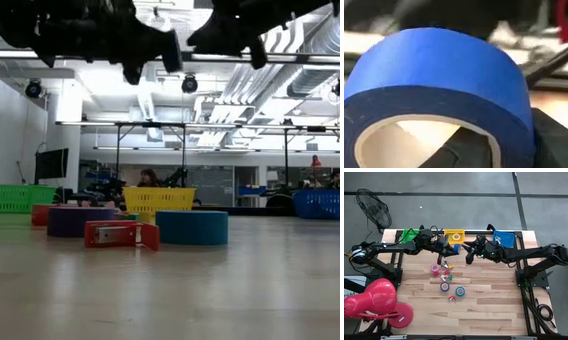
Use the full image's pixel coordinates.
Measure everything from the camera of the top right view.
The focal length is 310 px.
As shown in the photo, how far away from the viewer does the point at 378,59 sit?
0.082 meters

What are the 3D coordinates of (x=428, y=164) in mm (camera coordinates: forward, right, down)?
(69, -6, 17)

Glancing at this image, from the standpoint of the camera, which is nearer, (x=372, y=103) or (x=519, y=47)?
(x=372, y=103)

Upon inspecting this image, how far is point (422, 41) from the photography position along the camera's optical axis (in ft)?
0.267

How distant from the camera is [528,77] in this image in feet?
2.062

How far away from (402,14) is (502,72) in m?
0.047

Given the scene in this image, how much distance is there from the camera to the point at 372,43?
720mm

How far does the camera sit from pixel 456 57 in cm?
7.7

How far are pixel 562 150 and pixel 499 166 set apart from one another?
19mm

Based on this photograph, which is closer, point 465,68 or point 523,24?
point 465,68

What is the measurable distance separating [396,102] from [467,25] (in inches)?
2.62

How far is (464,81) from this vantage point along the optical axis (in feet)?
0.236

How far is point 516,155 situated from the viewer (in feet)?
0.269

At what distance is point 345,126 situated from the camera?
0.276ft

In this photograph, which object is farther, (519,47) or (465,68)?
(519,47)

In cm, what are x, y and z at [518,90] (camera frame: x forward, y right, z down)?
(8.2, 1.7, 0.2)
